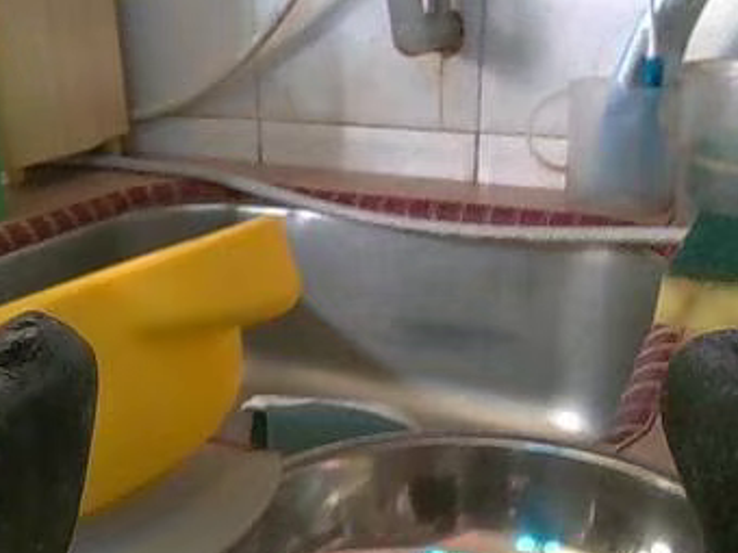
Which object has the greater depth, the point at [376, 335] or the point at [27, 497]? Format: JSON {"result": "point at [376, 335]"}
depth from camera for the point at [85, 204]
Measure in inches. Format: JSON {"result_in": 24}
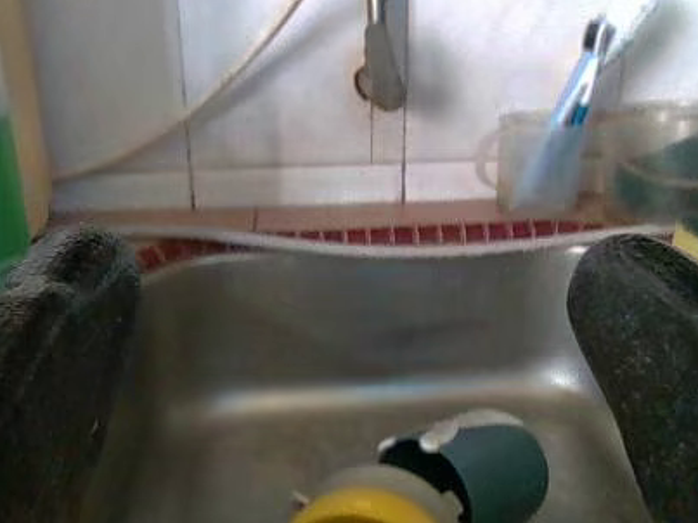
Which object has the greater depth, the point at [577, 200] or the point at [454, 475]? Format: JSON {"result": "point at [577, 200]"}
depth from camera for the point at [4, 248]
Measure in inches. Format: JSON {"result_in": 14}
